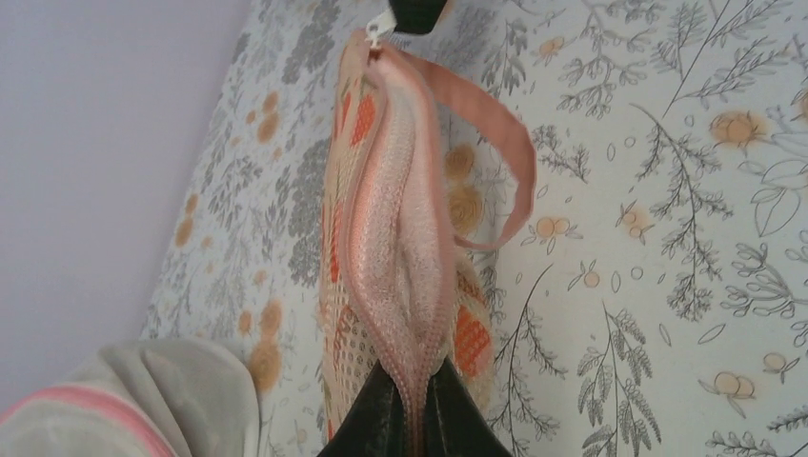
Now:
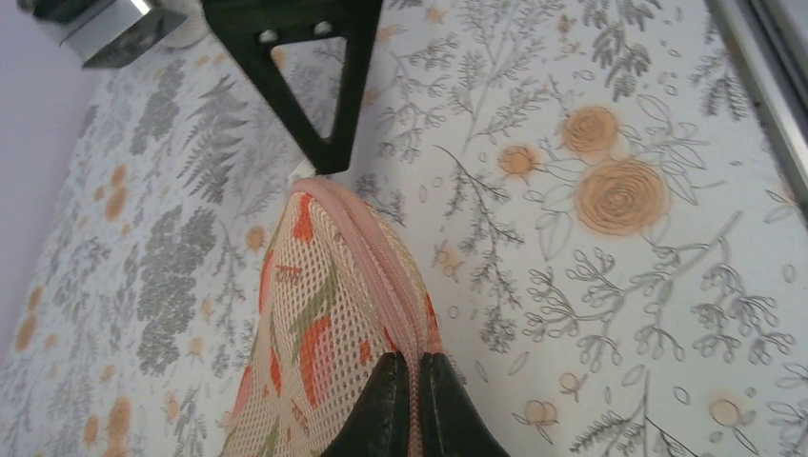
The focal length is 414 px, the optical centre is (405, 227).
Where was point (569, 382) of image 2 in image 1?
[775, 362]
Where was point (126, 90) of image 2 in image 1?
[278, 21]
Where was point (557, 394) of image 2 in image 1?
[759, 372]
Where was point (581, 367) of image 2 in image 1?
[793, 350]
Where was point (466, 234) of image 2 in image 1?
[660, 198]
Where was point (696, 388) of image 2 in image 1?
out of view
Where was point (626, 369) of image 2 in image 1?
out of view
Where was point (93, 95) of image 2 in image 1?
[245, 24]
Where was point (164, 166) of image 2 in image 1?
[317, 97]
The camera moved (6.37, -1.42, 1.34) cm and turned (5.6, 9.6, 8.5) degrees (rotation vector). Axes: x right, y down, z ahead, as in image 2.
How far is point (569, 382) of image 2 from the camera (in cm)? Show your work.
In image 1: (775, 362)
Lens distortion: small
Without the rotation = (775, 362) rotated by (-5.6, -9.6, -8.5) degrees = (690, 341)
Parallax in x = 690 − 569 = 121 px
Pixels from centre = 690 − 405 = 285 px
Depth = (focal length × move right − pixels from centre × move ahead) ÷ parallax = (414 × 6.37 − 285 × 1.34) ÷ 121 = (2637.18 − 381.9) ÷ 121 = 2255.28 ÷ 121 = 18.6 cm
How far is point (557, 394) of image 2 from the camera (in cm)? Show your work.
In image 1: (759, 372)
Lens distortion: small
Without the rotation = (759, 372) rotated by (-5.6, -9.6, -8.5) degrees = (680, 353)
Parallax in x = 680 − 557 = 123 px
Pixels from centre = 680 − 405 = 275 px
Depth = (focal length × move right − pixels from centre × move ahead) ÷ parallax = (414 × 6.37 − 275 × 1.34) ÷ 123 = (2637.18 − 368.5) ÷ 123 = 2268.68 ÷ 123 = 18.4 cm
